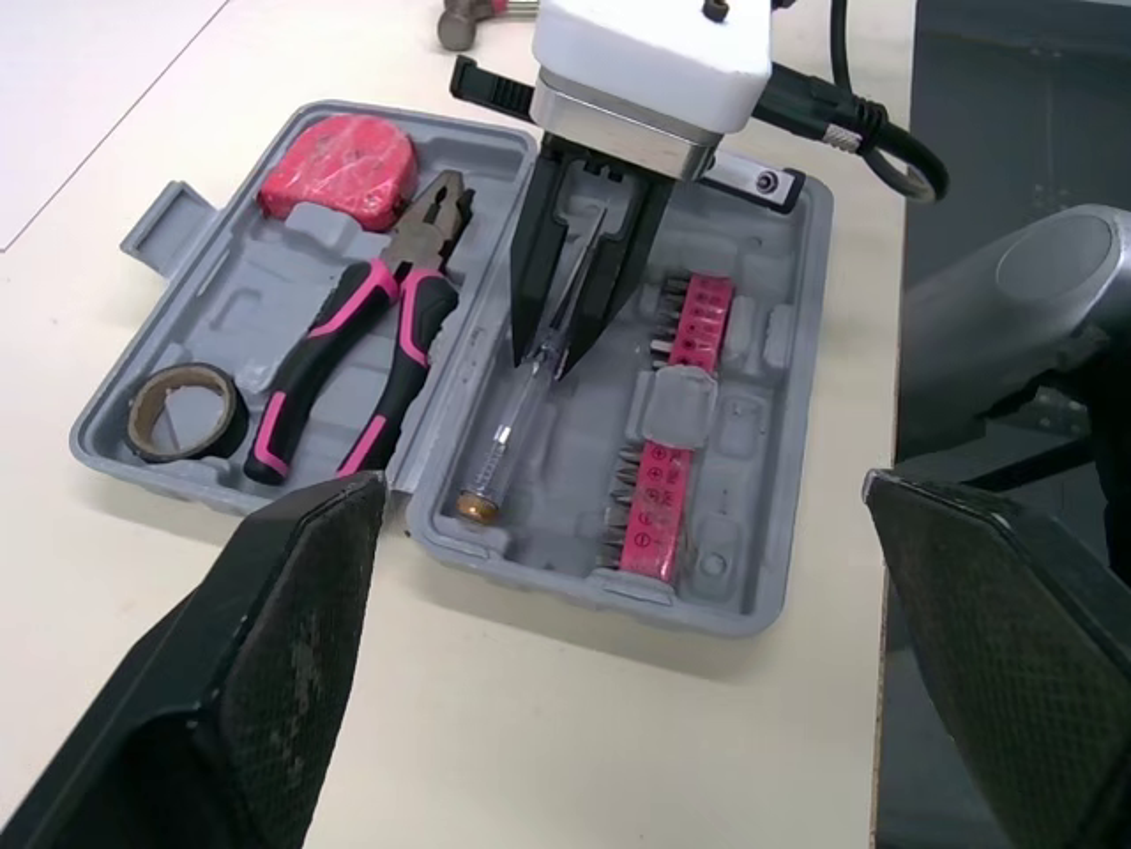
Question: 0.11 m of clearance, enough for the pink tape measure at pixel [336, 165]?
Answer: yes

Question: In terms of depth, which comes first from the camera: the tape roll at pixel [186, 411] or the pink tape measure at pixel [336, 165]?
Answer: The tape roll is in front.

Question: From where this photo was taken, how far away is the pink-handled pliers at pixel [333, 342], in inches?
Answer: It's roughly 10.2 in from the lens.

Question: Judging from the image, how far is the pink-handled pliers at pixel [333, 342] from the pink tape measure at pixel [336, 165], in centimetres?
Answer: approx 9.4 cm

